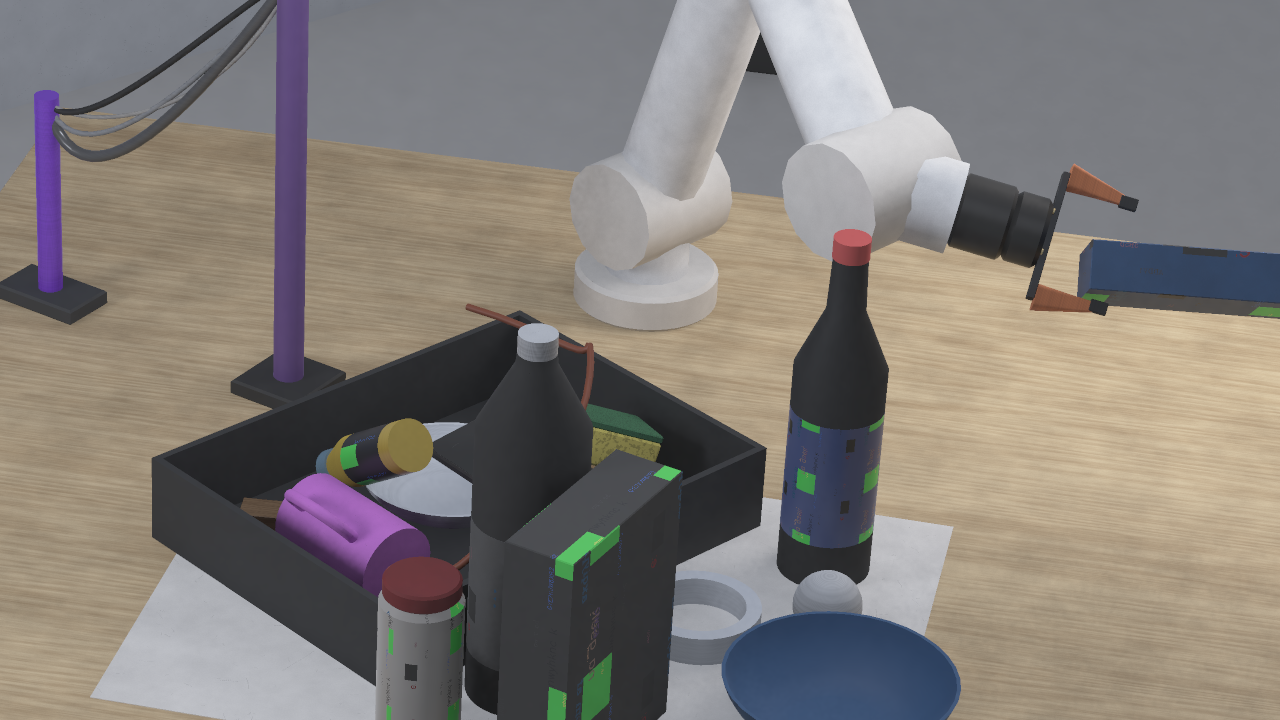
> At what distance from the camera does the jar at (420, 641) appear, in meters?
About 2.83 m from the camera.
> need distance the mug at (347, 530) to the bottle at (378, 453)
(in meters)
roughly 0.09 m
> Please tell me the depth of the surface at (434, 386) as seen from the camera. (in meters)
It's about 3.31 m away.
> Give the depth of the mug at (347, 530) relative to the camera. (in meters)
About 3.03 m from the camera.
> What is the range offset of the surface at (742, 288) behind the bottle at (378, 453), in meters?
0.48 m, approximately.
